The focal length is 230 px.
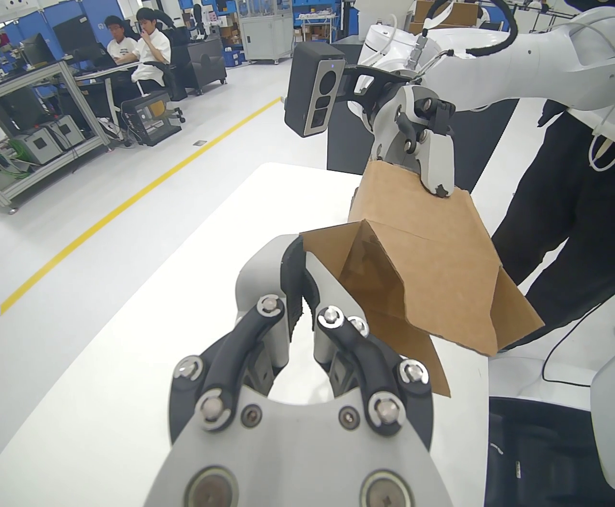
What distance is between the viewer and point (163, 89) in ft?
8.468

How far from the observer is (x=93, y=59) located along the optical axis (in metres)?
1.973

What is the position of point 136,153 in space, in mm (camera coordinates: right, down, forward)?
(-1726, -1080, 2331)

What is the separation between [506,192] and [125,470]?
7.601 feet

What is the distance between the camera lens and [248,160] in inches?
82.37

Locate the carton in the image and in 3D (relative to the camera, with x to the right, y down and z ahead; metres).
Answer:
(423, 259), at (0.069, 0.001, 0.128)

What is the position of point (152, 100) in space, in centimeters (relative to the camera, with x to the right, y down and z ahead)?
(-157.2, -165.9, 232.8)

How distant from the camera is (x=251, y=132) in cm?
249.6

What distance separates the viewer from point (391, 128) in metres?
0.205

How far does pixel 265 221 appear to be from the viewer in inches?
21.33

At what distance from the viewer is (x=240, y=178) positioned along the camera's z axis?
1.911 metres

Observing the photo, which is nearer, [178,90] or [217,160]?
[217,160]

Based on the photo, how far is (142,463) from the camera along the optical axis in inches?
10.56

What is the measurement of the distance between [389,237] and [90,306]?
162.7 cm

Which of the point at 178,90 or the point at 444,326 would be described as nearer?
the point at 444,326

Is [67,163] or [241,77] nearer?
[67,163]

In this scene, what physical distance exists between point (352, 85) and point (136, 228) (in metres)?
1.797

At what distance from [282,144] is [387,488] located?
2518 millimetres
